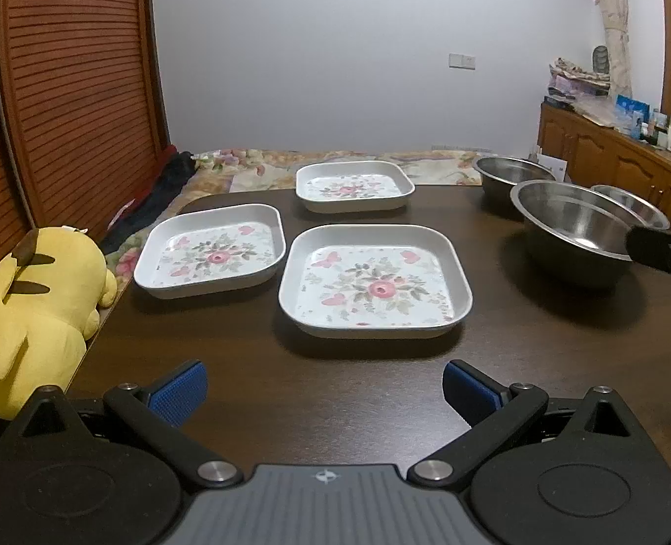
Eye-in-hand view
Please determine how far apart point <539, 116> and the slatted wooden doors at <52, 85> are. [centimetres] Looks like 257.6 cm.
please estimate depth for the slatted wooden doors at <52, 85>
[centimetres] Somewhere near 60.2 cm.
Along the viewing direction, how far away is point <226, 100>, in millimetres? About 2025 mm from the camera.
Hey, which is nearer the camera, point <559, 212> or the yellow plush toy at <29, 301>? Point <559, 212> sits closer.
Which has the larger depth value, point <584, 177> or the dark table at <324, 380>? point <584, 177>
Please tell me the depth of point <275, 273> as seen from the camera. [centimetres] About 34.3 cm.
